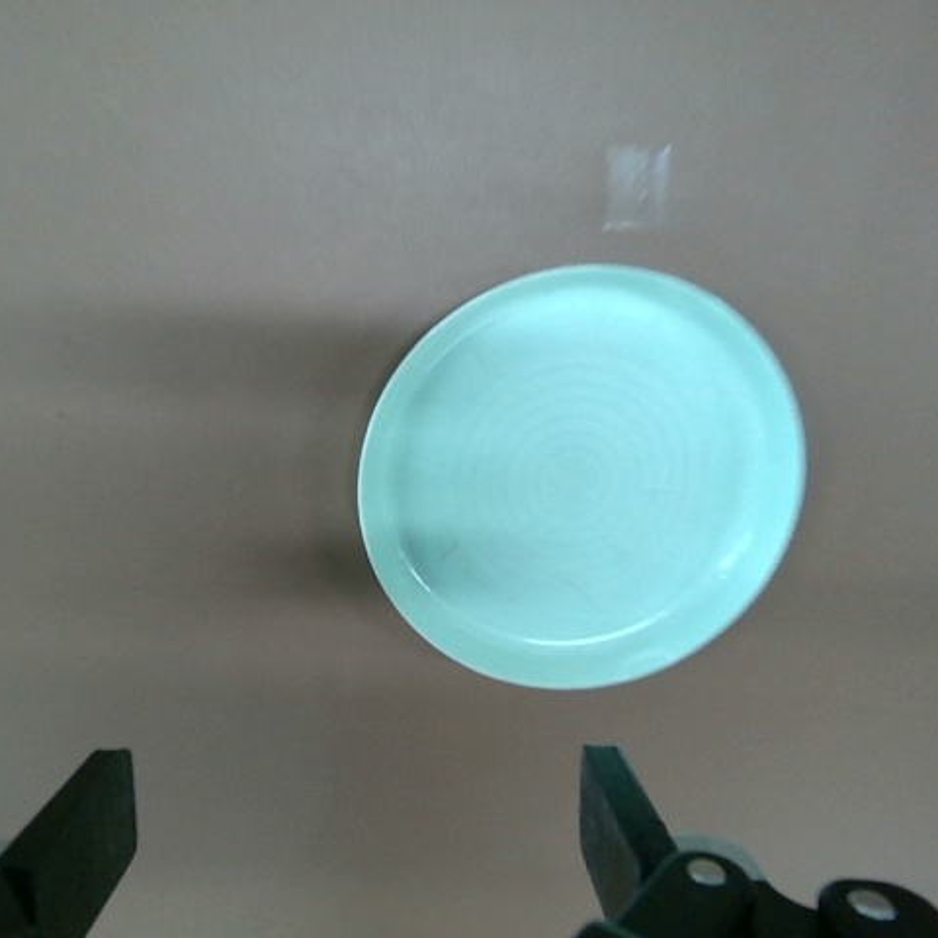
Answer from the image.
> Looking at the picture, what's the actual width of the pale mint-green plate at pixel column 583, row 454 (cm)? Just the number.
18
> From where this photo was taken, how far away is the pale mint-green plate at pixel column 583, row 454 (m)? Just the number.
0.32
